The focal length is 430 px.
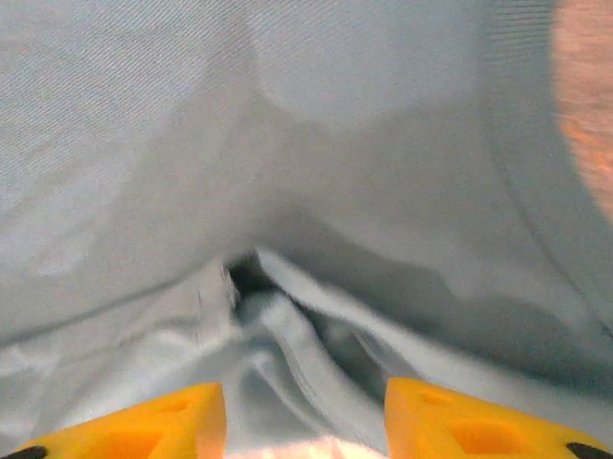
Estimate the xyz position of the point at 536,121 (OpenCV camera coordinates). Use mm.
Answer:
(73, -34, 136)

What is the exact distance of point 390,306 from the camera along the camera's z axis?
0.505 ft

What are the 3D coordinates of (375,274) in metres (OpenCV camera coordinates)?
(0.025, 0.016, 0.155)

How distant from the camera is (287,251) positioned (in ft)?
0.539

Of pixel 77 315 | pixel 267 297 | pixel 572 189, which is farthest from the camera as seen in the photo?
pixel 77 315

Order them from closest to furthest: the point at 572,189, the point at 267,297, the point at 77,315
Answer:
the point at 572,189
the point at 267,297
the point at 77,315

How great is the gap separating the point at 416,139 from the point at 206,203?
0.085 m

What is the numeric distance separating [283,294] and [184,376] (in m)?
0.056

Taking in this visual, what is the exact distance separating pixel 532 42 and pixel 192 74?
12.3 centimetres

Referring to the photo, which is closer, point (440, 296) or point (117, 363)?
point (440, 296)

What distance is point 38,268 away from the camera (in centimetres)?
20.3

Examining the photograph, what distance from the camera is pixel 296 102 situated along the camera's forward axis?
6.26 inches

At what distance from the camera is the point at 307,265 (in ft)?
0.532

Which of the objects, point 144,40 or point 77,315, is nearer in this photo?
point 144,40

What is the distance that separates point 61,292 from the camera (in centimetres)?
20.0

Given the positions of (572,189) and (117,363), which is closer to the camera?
(572,189)

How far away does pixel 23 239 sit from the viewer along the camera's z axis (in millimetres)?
205

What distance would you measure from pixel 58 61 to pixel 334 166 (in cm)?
13.7

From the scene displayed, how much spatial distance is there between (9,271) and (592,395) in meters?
0.255

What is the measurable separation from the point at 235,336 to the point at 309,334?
0.096 ft

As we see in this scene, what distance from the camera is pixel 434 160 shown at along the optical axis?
146mm

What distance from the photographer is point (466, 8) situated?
140 millimetres

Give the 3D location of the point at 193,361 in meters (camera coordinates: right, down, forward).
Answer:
(-0.046, 0.053, 0.169)
